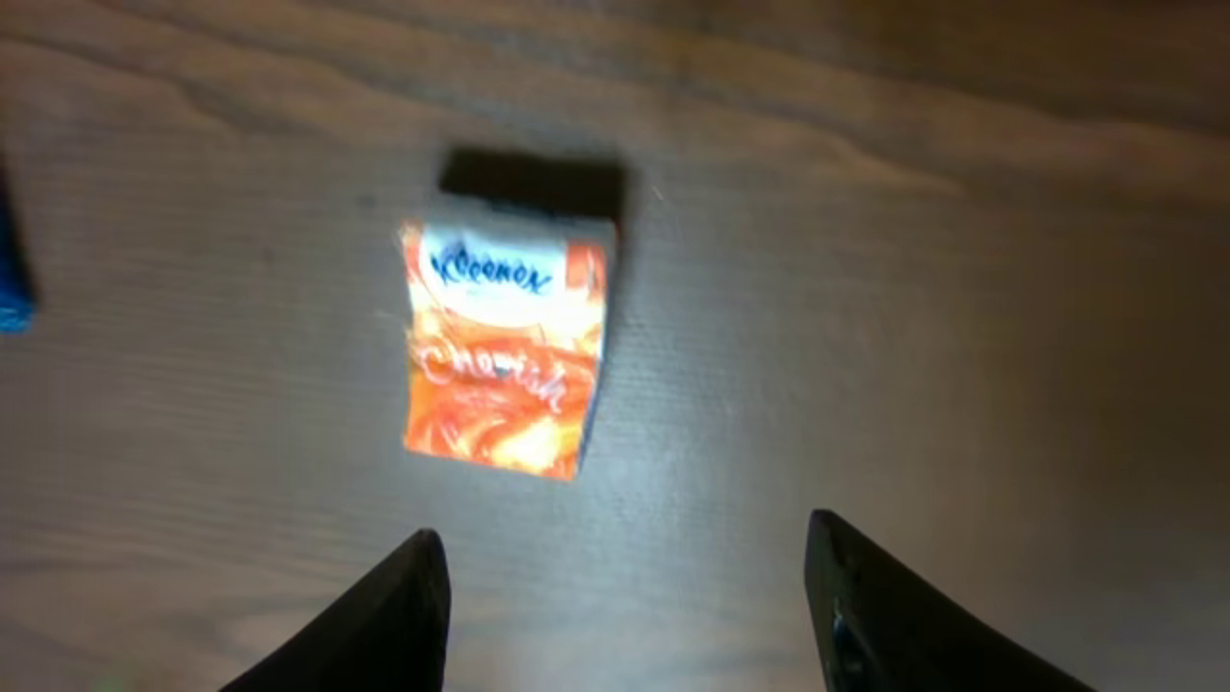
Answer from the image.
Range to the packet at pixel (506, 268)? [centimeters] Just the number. 15.3
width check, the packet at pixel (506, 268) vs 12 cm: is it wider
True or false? False.
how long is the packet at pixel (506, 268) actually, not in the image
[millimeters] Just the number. 72
